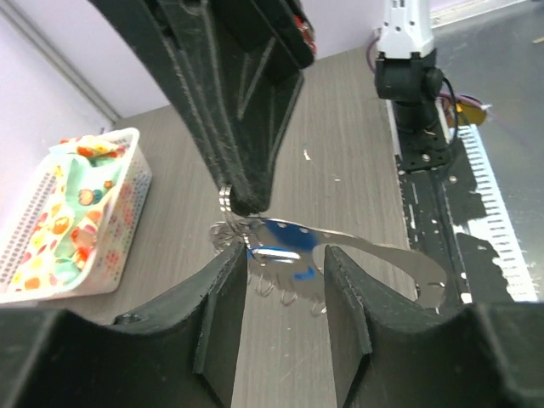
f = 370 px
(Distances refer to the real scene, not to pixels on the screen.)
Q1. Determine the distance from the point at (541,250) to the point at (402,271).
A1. In the real scene, the point at (541,250) and the point at (402,271) are separated by 16.5 centimetres, point to point.

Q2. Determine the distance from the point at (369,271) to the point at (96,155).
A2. In the real scene, the point at (369,271) and the point at (96,155) are separated by 59.2 centimetres, point to point.

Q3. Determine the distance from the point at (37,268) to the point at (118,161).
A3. In the real scene, the point at (37,268) and the point at (118,161) are separated by 24.3 centimetres, point to point.

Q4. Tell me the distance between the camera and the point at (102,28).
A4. Seen from the camera, the point at (102,28) lies at a depth of 83.4 centimetres.

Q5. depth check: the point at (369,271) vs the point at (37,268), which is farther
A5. Of the point at (369,271) and the point at (37,268), the camera is farther from the point at (37,268).

